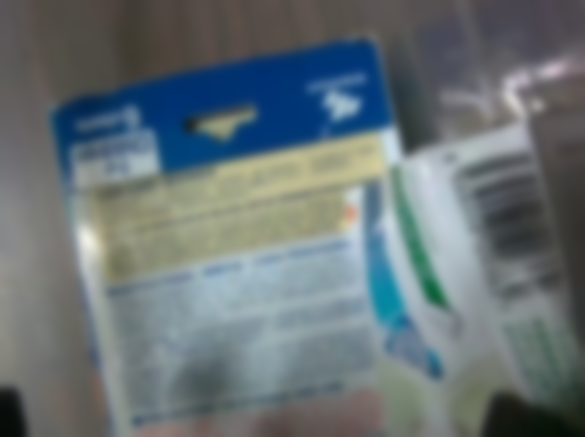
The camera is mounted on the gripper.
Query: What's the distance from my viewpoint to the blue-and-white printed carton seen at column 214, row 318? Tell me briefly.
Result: 13.6 centimeters.
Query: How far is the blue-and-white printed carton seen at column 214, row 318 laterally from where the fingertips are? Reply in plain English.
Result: 1.1 centimeters to the left to line up with the blue-and-white printed carton seen at column 214, row 318.
